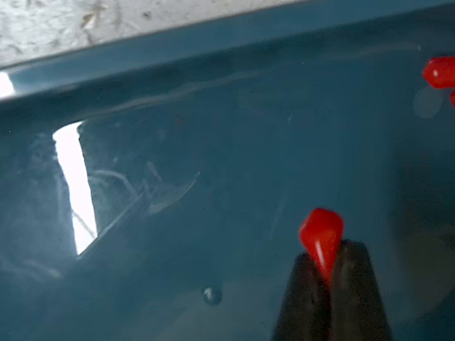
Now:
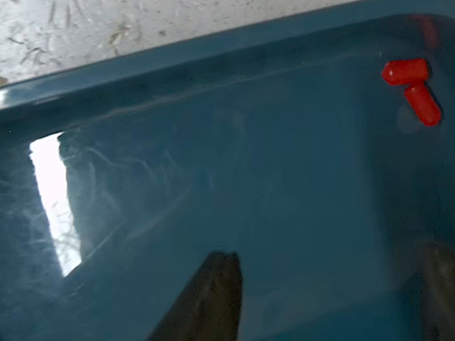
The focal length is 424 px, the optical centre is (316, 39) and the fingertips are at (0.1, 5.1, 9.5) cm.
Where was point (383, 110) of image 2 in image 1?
[423, 118]
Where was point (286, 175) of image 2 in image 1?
[299, 196]
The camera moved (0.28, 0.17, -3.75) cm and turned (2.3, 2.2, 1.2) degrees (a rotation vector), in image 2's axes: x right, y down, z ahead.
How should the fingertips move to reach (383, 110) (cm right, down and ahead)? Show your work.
Match in image 1: (423, 118)
Lens distortion: small
Without the rotation = (423, 118) rotated by (-2.3, -2.2, -1.2) degrees = (408, 133)
Disparity in x = 408 − 383 = 25 px
Pixels from centre = 408 − 316 = 92 px
Depth = (focal length × move right − pixels from centre × move ahead) ÷ disparity = (424 × 0.28 − 92 × (-3.75)) ÷ 25 = (118.72 − (-345)) ÷ 25 = 463.72 ÷ 25 = 18.5 cm
Right of the camera ≈ 2.9 cm
Down from the camera ≈ 2.9 cm
Offset = (right, down, depth) − fingertips = (2.9, 2.9, 18.5) − (0.1, 5.1, 9.5) = (2.8, -2.2, 9.0) cm
Would the fingertips close on that exact spot? no
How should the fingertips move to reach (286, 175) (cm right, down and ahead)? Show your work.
Match in image 1: (299, 196)
Lens distortion: small
Without the rotation = (299, 196) rotated by (-2.3, -2.2, -1.2) degrees = (286, 217)
Disparity in y = 217 − 175 = 42 px
Pixels from centre = 217 − 39 = 178 px
Depth = (focal length × move down − pixels from centre × move ahead) ÷ disparity = (424 × 0.17 − 178 × (-3.75)) ÷ 42 = (72.08 − (-667.5)) ÷ 42 = 739.58 ÷ 42 = 17.6 cm
Right of the camera ≈ -1.3 cm
Down from the camera ≈ 5.3 cm
Offset = (right, down, depth) − fingertips = (-1.3, 5.3, 17.6) − (0.1, 5.1, 9.5) = (-1.4, 0.2, 8.1) cm
Would the fingertips close on that exact spot? no
